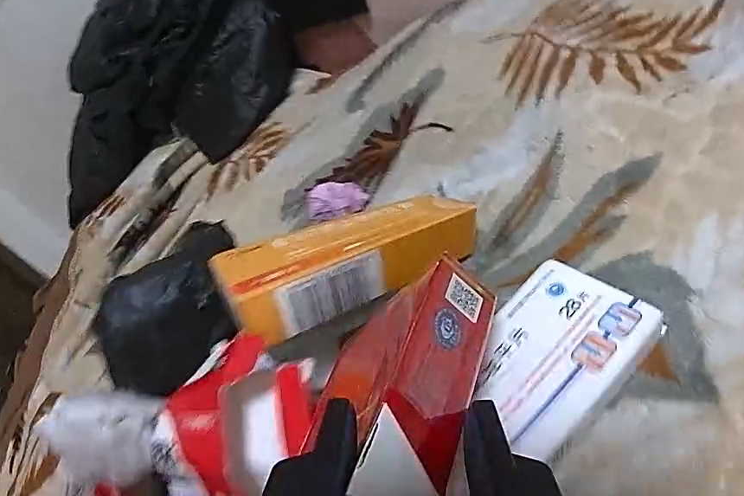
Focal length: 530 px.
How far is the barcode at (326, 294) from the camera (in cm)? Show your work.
Actual size ≈ 4.2 cm
Endpoints: (281, 314), (382, 271)
Size in the image = sqrt((382 - 281)^2 + (314 - 271)^2) = 110 px
Depth = focal length * actual size / size in the image = 530 * 4.2 / 110 = 20.2 cm
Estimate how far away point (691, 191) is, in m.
0.18
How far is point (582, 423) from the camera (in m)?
0.14
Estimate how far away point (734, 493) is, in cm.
11.1
